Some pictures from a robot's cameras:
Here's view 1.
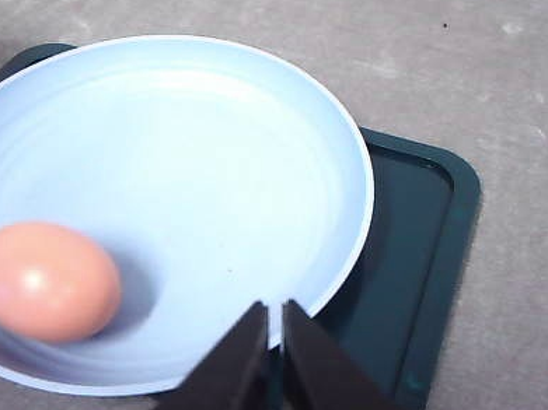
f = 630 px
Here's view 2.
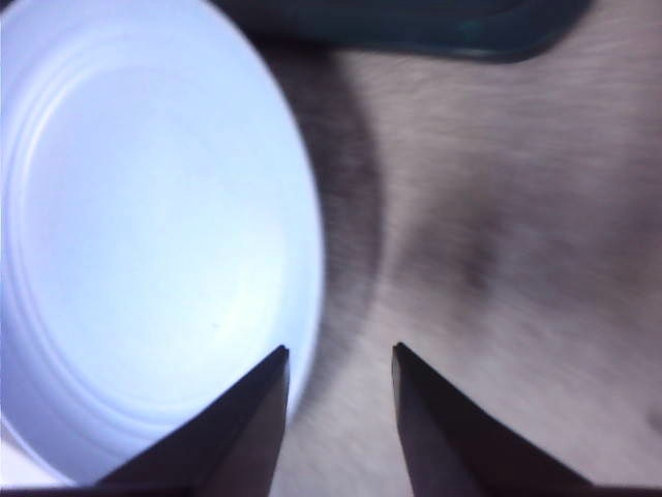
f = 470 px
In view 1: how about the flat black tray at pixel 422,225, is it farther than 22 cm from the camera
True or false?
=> True
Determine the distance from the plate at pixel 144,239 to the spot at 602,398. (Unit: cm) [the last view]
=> Roughly 16.9 cm
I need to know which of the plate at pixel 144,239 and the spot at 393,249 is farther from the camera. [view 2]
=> The plate at pixel 144,239
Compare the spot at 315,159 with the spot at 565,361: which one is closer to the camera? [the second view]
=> The spot at 565,361
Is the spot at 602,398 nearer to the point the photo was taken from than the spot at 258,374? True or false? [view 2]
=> False
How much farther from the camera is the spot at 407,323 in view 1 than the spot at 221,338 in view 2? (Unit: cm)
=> 8.4 cm
